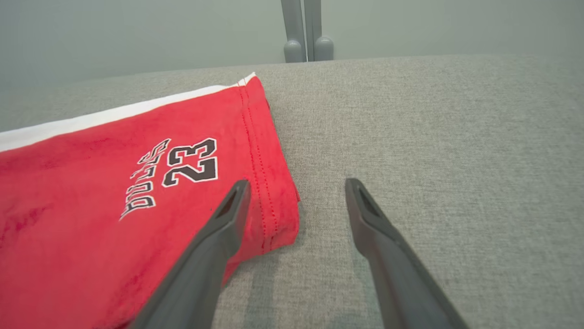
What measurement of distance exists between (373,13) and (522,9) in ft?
0.88

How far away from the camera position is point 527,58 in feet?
0.72

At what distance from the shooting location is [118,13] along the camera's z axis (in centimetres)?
48.4

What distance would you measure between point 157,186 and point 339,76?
0.18 meters

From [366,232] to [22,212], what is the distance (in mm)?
201

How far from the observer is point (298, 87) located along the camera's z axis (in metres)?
0.22

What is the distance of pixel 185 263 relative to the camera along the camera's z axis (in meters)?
0.07

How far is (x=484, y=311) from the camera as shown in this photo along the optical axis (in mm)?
107

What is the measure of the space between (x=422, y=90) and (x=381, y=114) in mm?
49

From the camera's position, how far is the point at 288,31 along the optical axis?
0.49 m

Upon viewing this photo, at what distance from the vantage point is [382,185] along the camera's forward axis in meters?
0.15

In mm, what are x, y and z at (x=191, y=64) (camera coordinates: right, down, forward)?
(-242, -243, 570)

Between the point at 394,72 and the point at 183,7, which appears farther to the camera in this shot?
the point at 183,7

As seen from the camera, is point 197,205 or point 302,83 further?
point 302,83

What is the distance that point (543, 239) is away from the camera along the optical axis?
0.399 feet

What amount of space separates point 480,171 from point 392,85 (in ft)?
0.33

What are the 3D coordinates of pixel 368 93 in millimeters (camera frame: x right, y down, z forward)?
(66, -61, 206)

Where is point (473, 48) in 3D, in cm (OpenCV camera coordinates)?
(37.2, -23.8, 48.1)

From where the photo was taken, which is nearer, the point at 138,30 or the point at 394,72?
the point at 394,72

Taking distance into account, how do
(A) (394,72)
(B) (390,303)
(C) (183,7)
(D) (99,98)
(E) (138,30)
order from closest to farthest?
(B) (390,303) → (A) (394,72) → (D) (99,98) → (C) (183,7) → (E) (138,30)

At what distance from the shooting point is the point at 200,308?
61 mm

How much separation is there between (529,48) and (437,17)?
0.21 meters

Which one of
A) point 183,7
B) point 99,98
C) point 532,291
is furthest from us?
point 183,7
